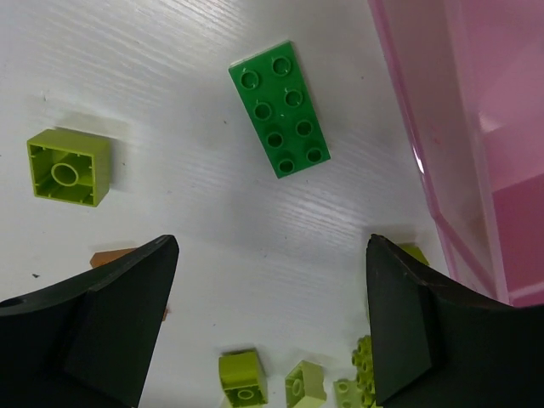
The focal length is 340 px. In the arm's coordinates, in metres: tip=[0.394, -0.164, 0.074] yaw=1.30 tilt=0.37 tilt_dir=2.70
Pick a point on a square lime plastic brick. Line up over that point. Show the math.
Square lime plastic brick: pixel (67, 167)
Spot straight below the gripper: (256, 187)
Error right in the image ≈ -0.098 m
Error up in the image ≈ 0.021 m
Image right, in the arm's axes = (cos(yaw), sin(yaw)) = (cos(1.30), sin(1.30)) = (0.267, 0.964)
Image up, in the arm's axes = (-sin(yaw), cos(yaw)) = (-0.964, 0.267)
Move = error right × image right + error up × image up = -0.098 × (0.267, 0.964) + 0.021 × (-0.964, 0.267) = (-0.046, -0.089) m
Goal = tip + move = (0.394, -0.164) + (-0.046, -0.089) = (0.348, -0.253) m
Distance to move = √((-0.046)² + (-0.089)²) = 0.100 m
Lined up already (within 0.02 m)? 0.100 ≥ 0.02, so no
